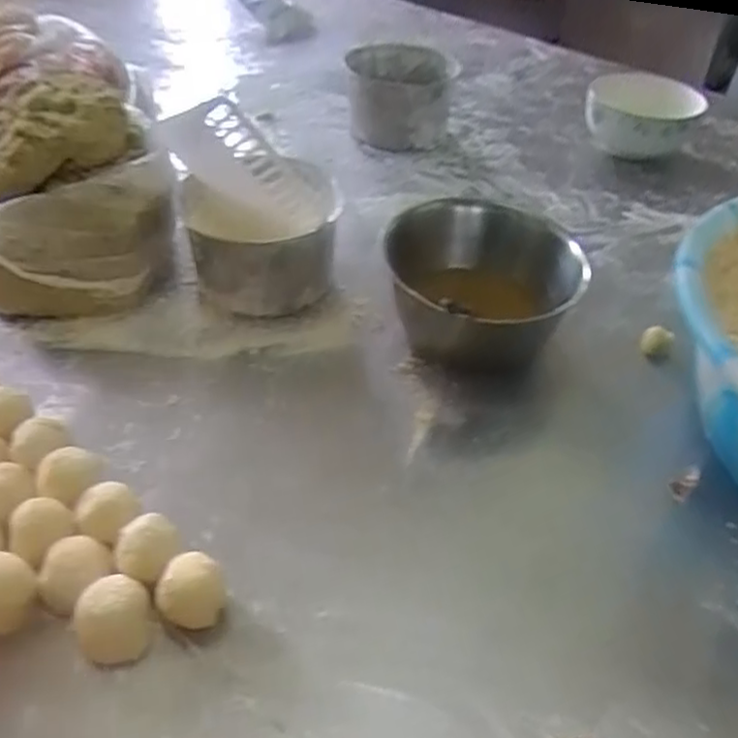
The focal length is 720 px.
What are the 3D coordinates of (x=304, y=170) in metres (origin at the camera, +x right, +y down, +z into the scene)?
(-0.062, -0.191, 0.694)

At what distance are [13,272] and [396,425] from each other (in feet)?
1.15

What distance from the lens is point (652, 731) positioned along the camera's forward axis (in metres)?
0.41

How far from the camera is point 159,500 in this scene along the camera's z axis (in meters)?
0.52

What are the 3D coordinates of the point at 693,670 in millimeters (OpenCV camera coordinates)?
(201, 186, 444)

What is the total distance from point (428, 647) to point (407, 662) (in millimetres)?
17

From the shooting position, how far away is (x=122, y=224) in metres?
0.64

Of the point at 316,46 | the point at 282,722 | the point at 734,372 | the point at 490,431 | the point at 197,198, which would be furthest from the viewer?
the point at 316,46

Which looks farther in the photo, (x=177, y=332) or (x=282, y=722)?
(x=177, y=332)

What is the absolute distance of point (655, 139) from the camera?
3.040 ft

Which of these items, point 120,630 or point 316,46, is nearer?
point 120,630

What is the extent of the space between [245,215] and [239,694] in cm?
41.4

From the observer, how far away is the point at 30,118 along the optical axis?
625 mm

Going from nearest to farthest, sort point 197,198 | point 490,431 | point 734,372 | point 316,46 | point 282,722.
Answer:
point 282,722 → point 734,372 → point 490,431 → point 197,198 → point 316,46

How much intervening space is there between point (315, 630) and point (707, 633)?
0.25 meters

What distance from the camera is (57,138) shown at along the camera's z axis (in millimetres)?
623

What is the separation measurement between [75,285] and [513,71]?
33.18 inches

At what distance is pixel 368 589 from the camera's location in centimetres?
48.2

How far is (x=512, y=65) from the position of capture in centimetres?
117.2

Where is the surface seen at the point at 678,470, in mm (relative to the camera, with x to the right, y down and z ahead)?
(240, 79, 557)

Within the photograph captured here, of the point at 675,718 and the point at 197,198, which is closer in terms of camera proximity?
the point at 675,718

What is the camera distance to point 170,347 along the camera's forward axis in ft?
2.05

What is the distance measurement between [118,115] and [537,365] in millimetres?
440
